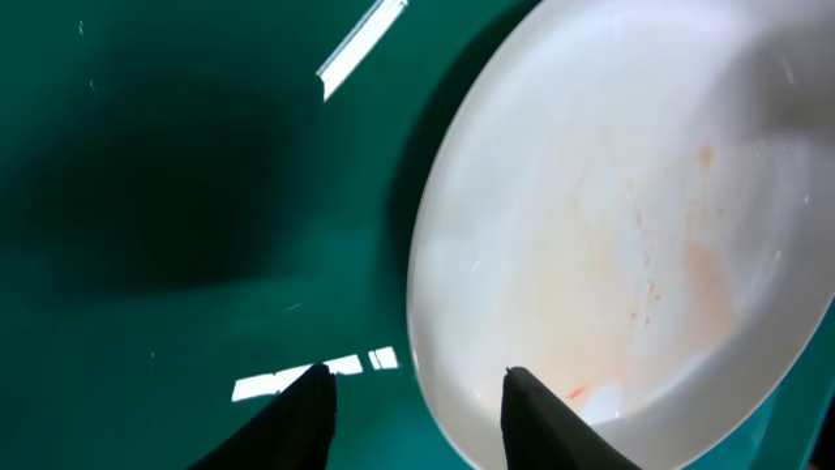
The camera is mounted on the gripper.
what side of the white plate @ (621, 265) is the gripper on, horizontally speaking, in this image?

left

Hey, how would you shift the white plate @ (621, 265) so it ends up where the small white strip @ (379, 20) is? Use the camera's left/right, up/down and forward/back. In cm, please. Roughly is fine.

8 left; 6 up; 4 back

